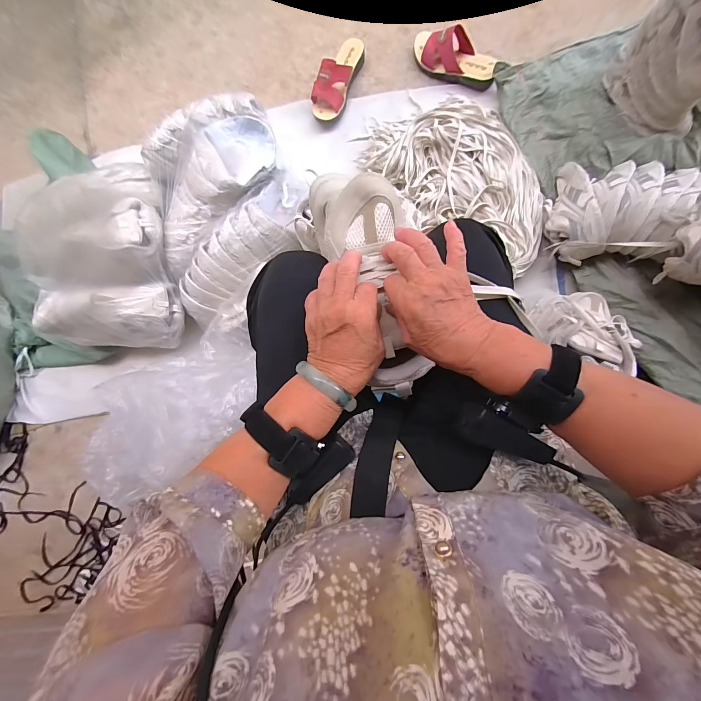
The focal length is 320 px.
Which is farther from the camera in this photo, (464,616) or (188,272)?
(188,272)

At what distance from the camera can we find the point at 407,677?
0.435ft

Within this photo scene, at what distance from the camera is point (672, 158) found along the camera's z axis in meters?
0.724

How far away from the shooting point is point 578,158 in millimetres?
756

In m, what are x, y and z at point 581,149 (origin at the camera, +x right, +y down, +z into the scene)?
(0.543, -0.471, 0.747)

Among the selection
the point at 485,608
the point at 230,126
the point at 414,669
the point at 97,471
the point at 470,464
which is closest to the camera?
the point at 414,669

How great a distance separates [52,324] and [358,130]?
0.900 metres

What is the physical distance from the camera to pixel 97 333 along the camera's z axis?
778 mm

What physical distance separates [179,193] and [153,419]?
0.533m

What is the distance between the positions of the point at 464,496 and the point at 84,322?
89.4 cm

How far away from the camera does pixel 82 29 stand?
40.87 inches

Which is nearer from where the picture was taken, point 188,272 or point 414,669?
point 414,669

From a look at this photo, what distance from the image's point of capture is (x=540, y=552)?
7.11 inches

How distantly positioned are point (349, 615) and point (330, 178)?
409 millimetres

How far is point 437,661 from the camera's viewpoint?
0.142 metres

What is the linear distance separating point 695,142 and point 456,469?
3.322ft

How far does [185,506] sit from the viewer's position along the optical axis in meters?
0.224

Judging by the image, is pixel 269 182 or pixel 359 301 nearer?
pixel 359 301

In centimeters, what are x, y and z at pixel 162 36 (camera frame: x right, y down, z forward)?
(-57.5, -96.1, 97.3)

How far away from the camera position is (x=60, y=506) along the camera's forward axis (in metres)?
0.923

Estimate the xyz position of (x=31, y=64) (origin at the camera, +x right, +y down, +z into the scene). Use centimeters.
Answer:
(-105.4, -94.6, 105.0)

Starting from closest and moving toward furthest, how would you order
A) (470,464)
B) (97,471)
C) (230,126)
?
(470,464) → (97,471) → (230,126)
